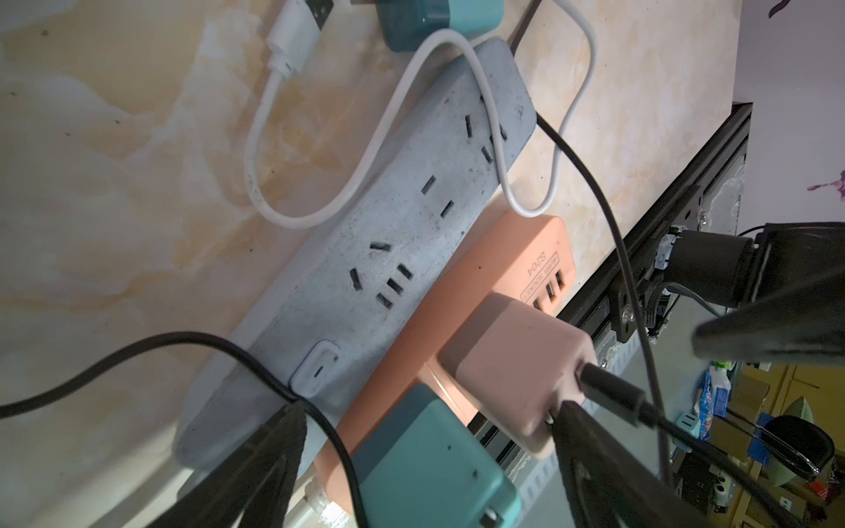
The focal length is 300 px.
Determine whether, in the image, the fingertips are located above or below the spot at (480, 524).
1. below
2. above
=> 2. above
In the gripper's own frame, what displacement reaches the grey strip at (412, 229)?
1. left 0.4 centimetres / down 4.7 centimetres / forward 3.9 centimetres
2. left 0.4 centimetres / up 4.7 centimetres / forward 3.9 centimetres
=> 2. left 0.4 centimetres / up 4.7 centimetres / forward 3.9 centimetres
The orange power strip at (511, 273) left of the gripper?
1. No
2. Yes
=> 1. No
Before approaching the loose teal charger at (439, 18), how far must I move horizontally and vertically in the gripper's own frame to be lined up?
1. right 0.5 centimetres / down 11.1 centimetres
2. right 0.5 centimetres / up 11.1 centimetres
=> 2. right 0.5 centimetres / up 11.1 centimetres
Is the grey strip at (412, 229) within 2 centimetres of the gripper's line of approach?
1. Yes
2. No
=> 2. No
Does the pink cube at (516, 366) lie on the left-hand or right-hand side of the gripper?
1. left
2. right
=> 2. right
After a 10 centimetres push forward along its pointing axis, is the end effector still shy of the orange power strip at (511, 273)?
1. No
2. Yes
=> 1. No
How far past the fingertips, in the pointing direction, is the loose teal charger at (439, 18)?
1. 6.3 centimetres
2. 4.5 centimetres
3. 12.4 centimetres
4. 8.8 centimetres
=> 1. 6.3 centimetres
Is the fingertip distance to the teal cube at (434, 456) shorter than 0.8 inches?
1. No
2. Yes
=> 2. Yes
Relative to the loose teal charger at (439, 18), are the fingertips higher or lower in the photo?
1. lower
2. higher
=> 1. lower
